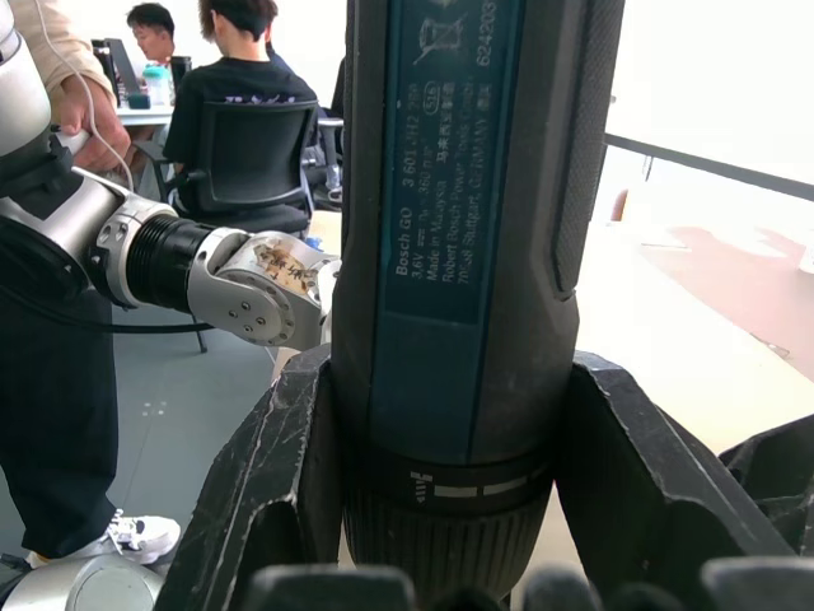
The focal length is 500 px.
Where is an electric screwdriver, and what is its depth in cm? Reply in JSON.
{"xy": [476, 105], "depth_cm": 5.7}
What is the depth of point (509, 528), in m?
0.08
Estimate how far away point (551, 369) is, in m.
0.07
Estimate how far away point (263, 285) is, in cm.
26.3
